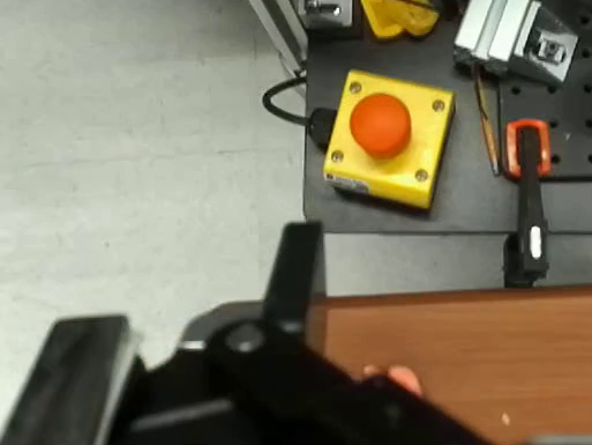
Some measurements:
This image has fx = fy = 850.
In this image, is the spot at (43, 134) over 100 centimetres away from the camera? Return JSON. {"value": true}
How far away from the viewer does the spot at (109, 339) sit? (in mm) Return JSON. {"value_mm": 117}
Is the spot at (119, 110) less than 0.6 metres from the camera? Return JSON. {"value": false}
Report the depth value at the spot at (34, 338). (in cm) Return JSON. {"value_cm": 141.1}
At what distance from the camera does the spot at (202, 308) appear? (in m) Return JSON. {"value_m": 1.358}
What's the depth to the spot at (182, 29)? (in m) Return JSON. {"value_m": 1.421}
